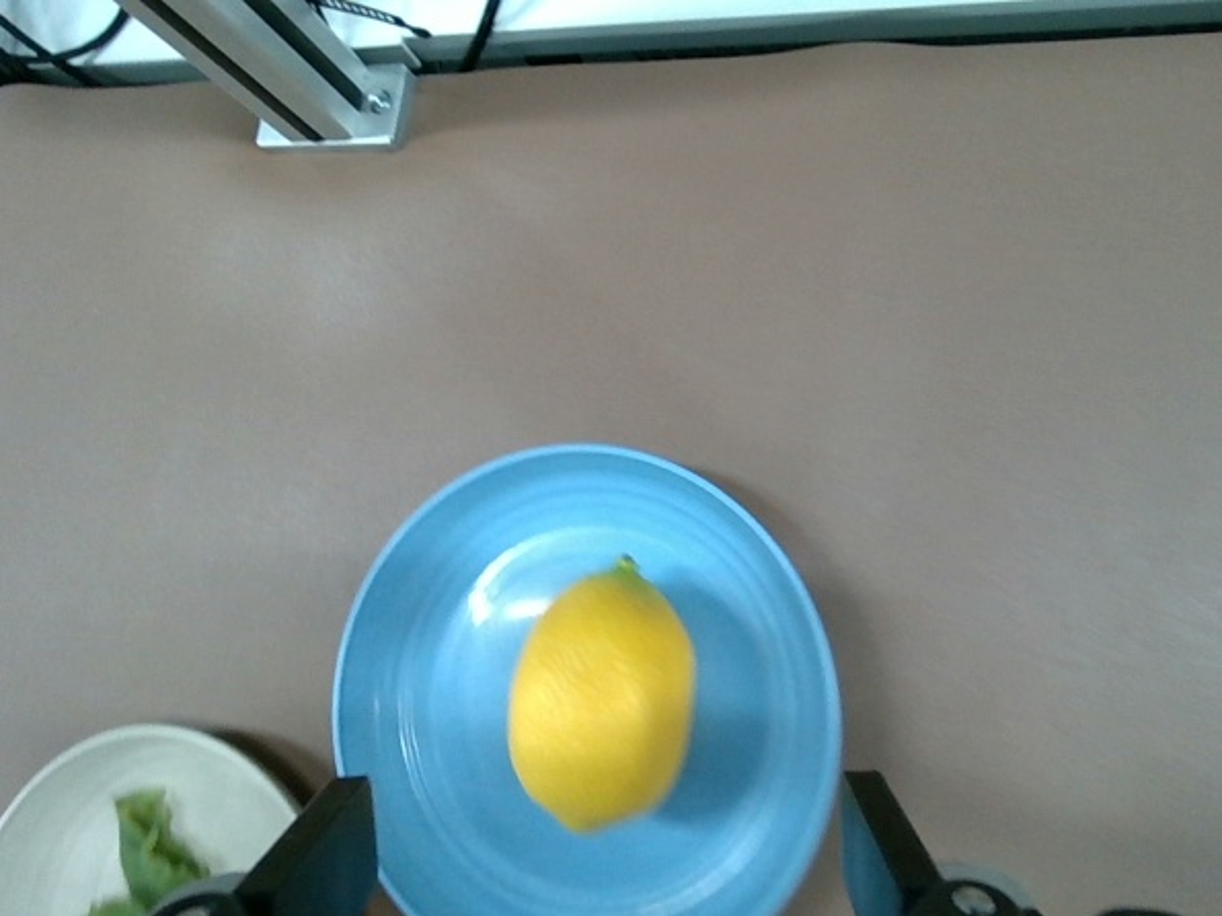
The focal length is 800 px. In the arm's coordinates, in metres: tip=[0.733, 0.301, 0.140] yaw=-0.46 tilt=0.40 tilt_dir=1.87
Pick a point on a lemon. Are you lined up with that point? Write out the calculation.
Lemon: pixel (600, 717)
Spot straight below the gripper: (731, 717)
Gap right in the picture: about -0.032 m
Gap up in the picture: about 0.005 m
Picture right, in the arm's axes = (cos(yaw), sin(yaw)) = (cos(-0.46), sin(-0.46)) = (0.896, -0.444)
Picture up, in the arm's axes = (-sin(yaw), cos(yaw)) = (0.444, 0.896)
Move = gap right * picture right + gap up * picture up = -0.032 * (0.896, -0.444) + 0.005 * (0.444, 0.896) = (-0.026, 0.019) m
Goal = tip + move = (0.733, 0.301) + (-0.026, 0.019) = (0.707, 0.320) m
Length of the move = sqrt((-0.026)^2 + 0.019^2) = 0.032 m
Lined up (within 0.02 m)? 0.032 >= 0.02, so no
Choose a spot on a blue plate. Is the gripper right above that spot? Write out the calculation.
Blue plate: pixel (654, 898)
Spot straight below the gripper: (731, 717)
Gap right in the picture: about -0.030 m
Gap up in the picture: about -0.064 m
Picture right, in the arm's axes = (cos(yaw), sin(yaw)) = (cos(-0.46), sin(-0.46)) = (0.896, -0.444)
Picture up, in the arm's axes = (-sin(yaw), cos(yaw)) = (0.444, 0.896)
Move = gap right * picture right + gap up * picture up = -0.030 * (0.896, -0.444) + (-0.064) * (0.444, 0.896) = (-0.055, -0.044) m
Goal = tip + move = (0.733, 0.301) + (-0.055, -0.044) = (0.678, 0.257) m
Length of the move = sqrt((-0.055)^2 + (-0.044)^2) = 0.070 m
Lined up (within 0.02 m)? 0.070 >= 0.02, so no
